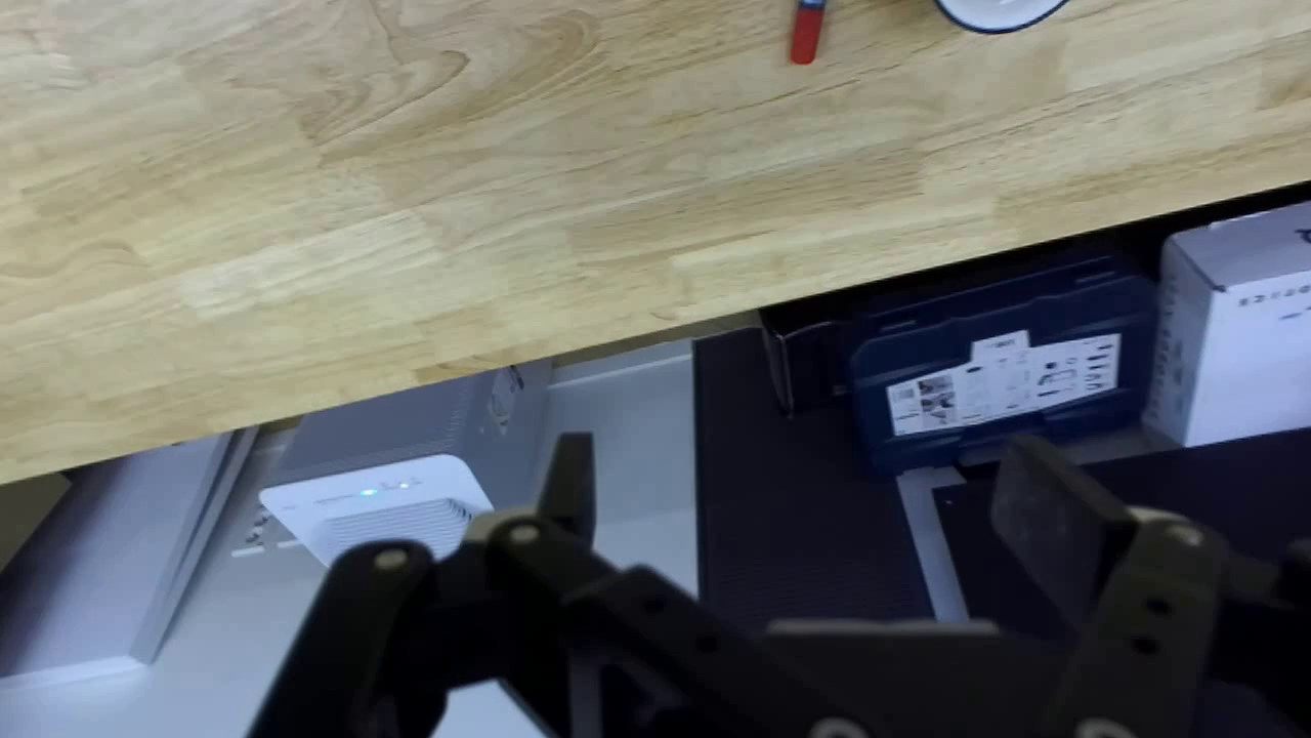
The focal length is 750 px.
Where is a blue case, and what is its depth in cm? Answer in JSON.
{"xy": [1076, 298], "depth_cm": 91.6}
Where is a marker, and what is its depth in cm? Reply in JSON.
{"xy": [803, 47], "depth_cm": 50.9}
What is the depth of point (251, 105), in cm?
55.8
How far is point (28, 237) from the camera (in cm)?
63.6
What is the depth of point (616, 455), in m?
1.365
